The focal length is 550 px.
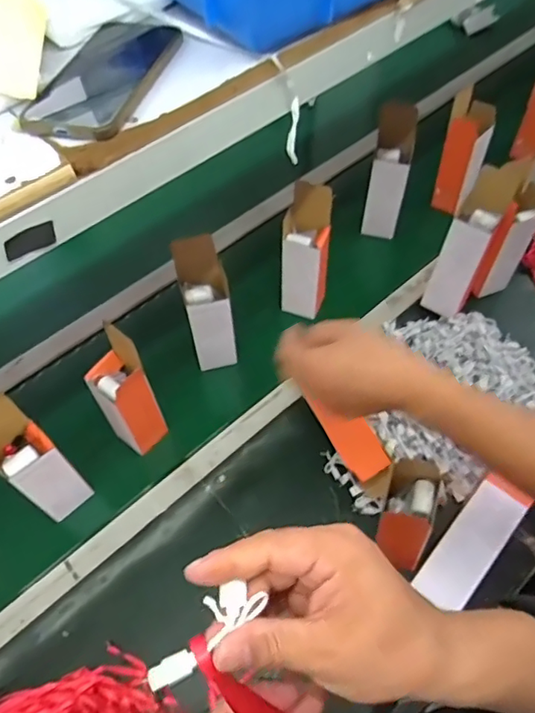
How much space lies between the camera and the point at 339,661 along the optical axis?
280mm

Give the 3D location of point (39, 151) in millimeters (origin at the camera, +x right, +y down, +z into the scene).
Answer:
(-163, -146, 390)

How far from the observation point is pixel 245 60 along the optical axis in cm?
45.0

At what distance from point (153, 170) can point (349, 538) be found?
12.47 inches

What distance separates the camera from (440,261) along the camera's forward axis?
3.035 feet

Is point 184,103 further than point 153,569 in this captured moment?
No

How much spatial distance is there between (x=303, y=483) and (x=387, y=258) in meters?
0.524

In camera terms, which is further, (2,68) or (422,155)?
(422,155)

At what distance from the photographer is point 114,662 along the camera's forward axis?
27.27 inches

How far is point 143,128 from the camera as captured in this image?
410mm

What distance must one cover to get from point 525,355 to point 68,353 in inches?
30.04

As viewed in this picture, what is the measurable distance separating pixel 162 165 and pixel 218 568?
31.4cm

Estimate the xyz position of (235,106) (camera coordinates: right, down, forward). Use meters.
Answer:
(-0.027, -0.209, 0.456)

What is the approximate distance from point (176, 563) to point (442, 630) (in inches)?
20.84

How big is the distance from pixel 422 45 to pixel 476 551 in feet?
4.662

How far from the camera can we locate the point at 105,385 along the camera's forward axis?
718 mm

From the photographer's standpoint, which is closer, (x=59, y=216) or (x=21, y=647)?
(x=59, y=216)

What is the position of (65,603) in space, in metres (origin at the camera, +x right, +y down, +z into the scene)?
(-0.268, 0.329, 0.729)

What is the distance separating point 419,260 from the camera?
3.600 feet

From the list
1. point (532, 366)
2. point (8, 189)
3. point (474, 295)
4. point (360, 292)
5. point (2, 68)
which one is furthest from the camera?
point (360, 292)

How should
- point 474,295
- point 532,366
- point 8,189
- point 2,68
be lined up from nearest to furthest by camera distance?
point 8,189 → point 2,68 → point 532,366 → point 474,295

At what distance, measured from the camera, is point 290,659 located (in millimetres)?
276

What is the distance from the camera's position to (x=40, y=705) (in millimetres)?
661
